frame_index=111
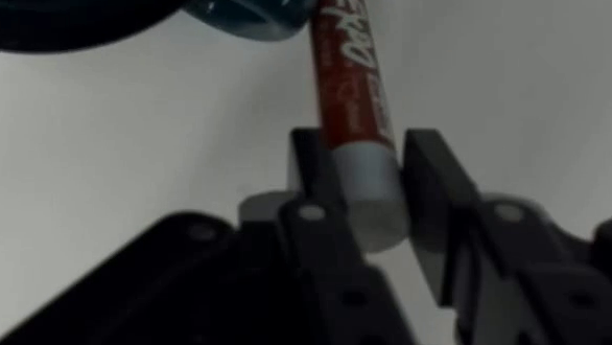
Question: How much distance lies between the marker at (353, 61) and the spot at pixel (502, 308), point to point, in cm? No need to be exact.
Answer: 9

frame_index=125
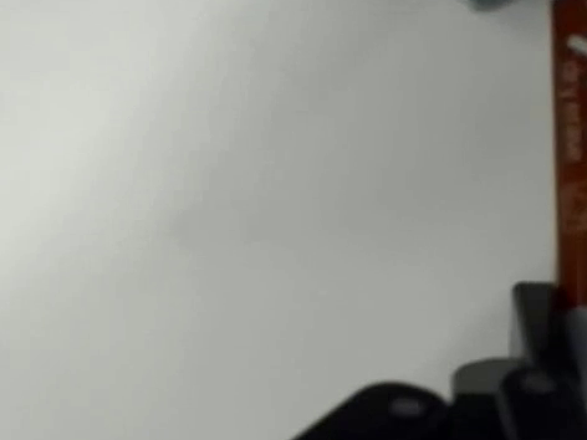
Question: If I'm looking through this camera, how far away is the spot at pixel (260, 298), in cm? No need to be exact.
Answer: 23

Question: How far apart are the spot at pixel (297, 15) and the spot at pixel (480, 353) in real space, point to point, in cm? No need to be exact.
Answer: 10

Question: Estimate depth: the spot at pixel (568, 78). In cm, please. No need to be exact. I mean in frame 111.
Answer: 31

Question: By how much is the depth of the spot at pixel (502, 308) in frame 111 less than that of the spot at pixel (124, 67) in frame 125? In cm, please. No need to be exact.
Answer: 11

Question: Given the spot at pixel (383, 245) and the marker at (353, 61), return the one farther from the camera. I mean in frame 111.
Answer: marker at (353, 61)

